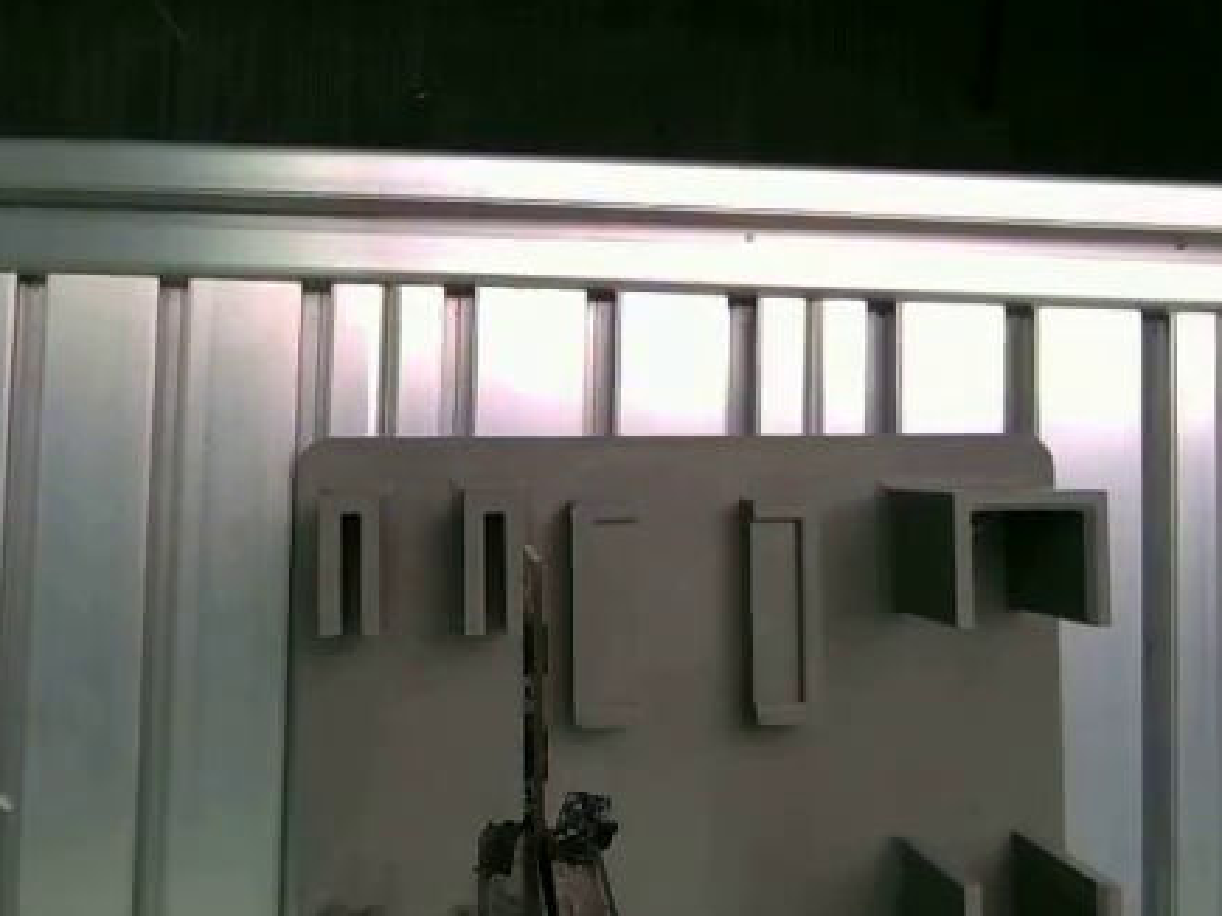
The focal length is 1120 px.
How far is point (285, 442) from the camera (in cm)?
30.5
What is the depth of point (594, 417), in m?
0.309
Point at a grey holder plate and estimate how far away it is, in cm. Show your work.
Location: (810, 681)
Endpoints: (293, 731), (1060, 731)
Size in the image = 1060 - 293 = 767 px
True size ~ 20.8 cm
Distance from the camera = focal length * true size / size in the image = 1120 * 20.8 / 767 = 30.4 cm
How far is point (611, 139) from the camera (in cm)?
113.3
